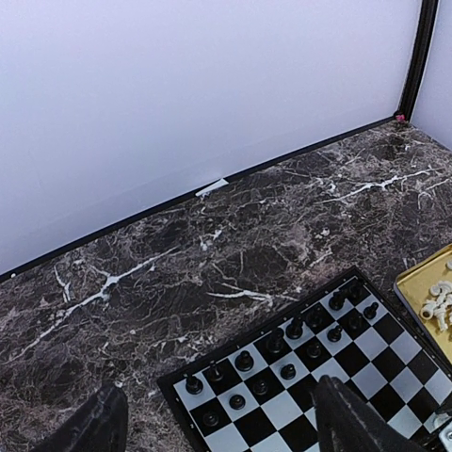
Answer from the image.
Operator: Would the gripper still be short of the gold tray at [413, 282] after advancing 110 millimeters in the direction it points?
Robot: yes
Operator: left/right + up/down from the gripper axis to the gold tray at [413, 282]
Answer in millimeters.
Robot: right by 268 millimeters, then down by 136 millimeters
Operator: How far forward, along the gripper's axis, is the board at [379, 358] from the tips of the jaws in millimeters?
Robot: ~158 millimeters
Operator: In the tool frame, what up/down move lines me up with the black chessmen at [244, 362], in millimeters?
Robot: down by 161 millimeters
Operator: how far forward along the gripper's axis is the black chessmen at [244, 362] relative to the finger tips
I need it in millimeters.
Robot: ~162 millimeters
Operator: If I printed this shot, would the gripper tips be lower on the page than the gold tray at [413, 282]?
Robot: yes
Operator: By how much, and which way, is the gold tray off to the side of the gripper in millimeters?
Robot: right by 268 millimeters
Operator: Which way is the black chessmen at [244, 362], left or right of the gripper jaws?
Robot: right
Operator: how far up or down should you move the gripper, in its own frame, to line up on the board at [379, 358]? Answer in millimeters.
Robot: down by 168 millimeters
